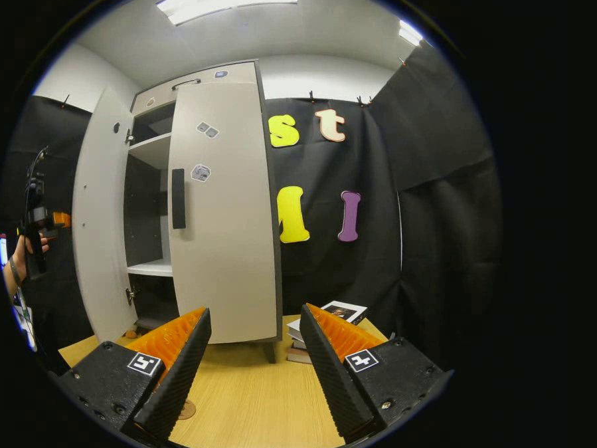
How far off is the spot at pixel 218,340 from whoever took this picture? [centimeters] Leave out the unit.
37.4

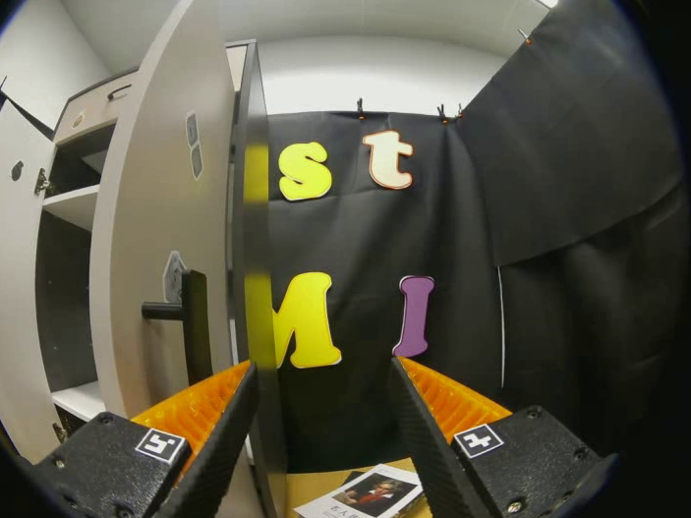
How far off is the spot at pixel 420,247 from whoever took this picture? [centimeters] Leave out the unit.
92.3

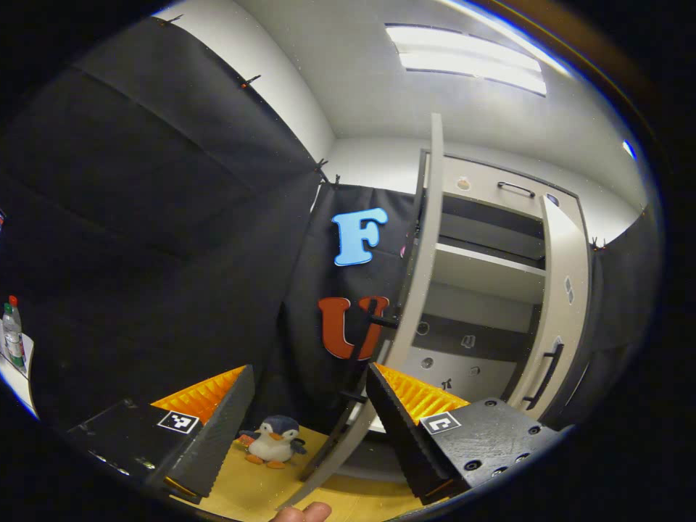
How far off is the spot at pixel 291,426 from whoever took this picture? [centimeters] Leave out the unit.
42.9

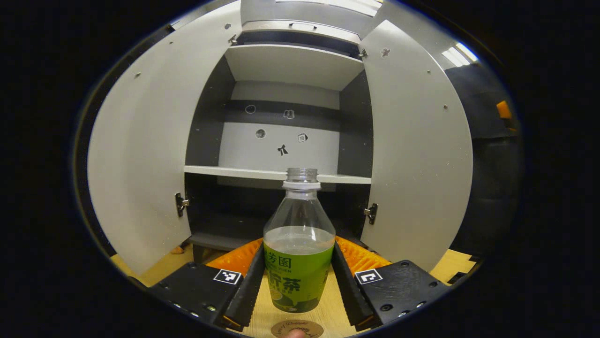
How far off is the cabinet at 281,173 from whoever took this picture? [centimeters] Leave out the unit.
30.2

